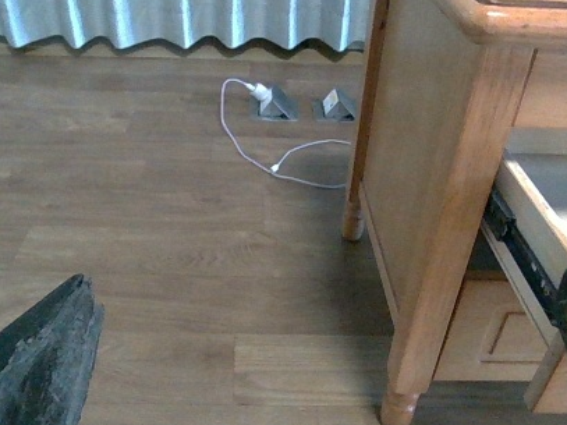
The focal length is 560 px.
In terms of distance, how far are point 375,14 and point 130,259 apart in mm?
542

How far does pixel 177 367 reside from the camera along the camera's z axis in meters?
0.748

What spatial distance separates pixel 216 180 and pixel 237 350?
1.413ft

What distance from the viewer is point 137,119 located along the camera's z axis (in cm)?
131.2

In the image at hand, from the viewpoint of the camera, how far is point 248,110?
1.381 m

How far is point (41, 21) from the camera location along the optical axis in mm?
1576

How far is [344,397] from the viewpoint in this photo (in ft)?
2.365

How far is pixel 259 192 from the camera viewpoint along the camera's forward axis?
109.0cm

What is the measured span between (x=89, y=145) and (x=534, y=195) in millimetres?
1008

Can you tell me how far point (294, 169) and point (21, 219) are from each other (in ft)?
1.758

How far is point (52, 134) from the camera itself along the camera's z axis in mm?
1237

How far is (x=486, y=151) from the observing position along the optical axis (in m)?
0.426

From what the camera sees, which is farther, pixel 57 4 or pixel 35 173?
pixel 57 4

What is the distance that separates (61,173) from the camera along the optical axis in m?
1.111

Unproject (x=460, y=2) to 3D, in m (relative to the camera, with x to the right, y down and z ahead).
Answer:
(0.120, -0.143, 0.373)

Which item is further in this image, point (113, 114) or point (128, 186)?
point (113, 114)

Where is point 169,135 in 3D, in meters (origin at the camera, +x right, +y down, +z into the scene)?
(-0.261, -0.175, 1.256)

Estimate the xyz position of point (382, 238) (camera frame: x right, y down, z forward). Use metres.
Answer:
(0.129, 0.034, 0.736)

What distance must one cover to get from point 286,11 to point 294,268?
96.2cm

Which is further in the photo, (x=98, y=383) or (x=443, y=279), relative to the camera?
(x=98, y=383)

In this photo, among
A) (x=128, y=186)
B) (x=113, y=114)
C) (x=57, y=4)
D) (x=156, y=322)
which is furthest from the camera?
(x=57, y=4)

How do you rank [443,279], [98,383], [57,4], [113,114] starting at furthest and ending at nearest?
[57,4] > [113,114] > [98,383] > [443,279]

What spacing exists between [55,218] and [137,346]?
0.352 meters
